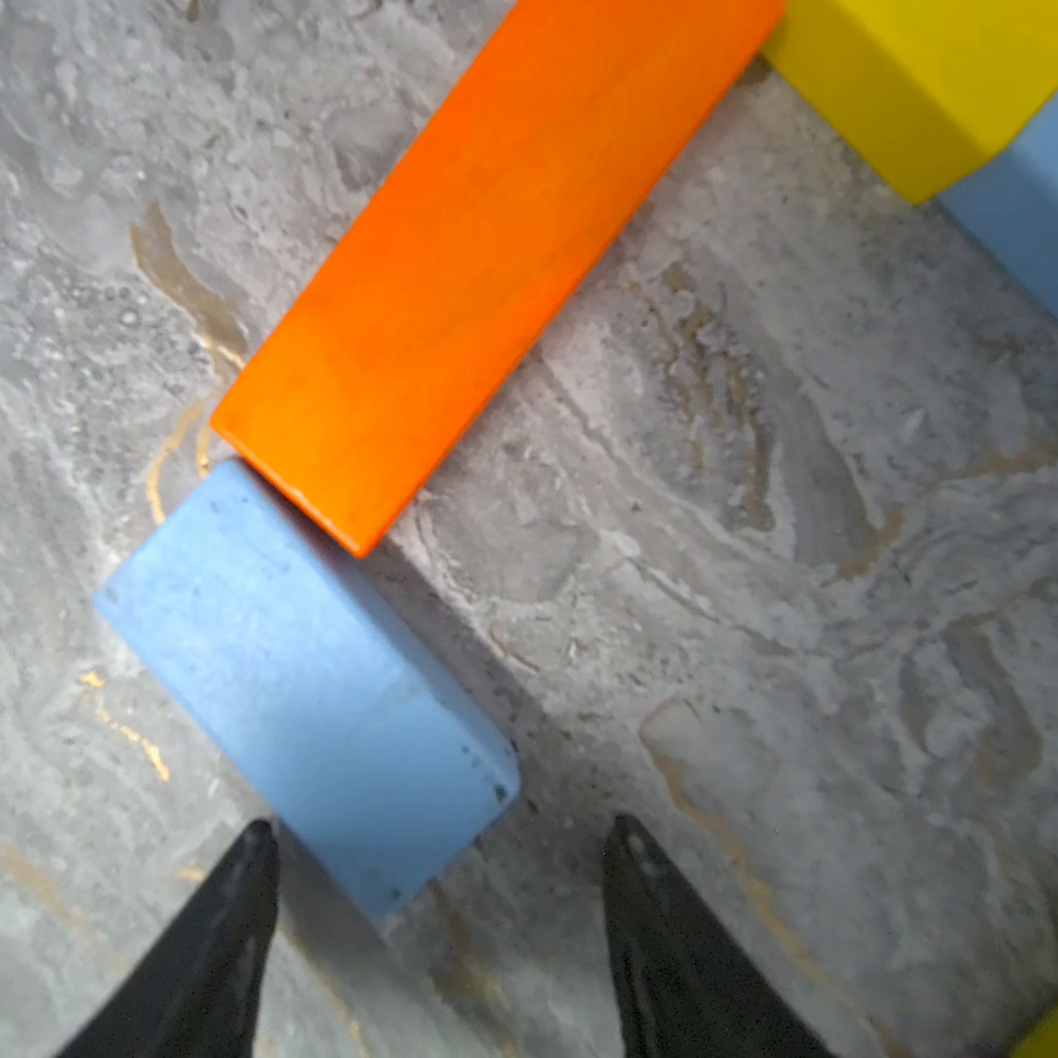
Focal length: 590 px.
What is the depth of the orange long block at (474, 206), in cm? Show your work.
Real size ≈ 2.8 cm
Endpoints: (405, 153), (576, 284)
Size in the image = sqrt((576 - 405)^2 + (284 - 153)^2) = 215 px
Distance = focal length * real size / size in the image = 590 * 2.8 / 215 = 7.7 cm
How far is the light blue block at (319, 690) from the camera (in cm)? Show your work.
Real size ≈ 5.9 cm
Endpoints: (169, 518), (459, 851)
Size in the image = sqrt((459 - 169)^2 + (851 - 518)^2) = 442 px
Distance = focal length * real size / size in the image = 590 * 5.9 / 442 = 7.9 cm
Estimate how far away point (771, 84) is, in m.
0.09
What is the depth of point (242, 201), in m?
0.09
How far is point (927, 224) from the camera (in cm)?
9.2
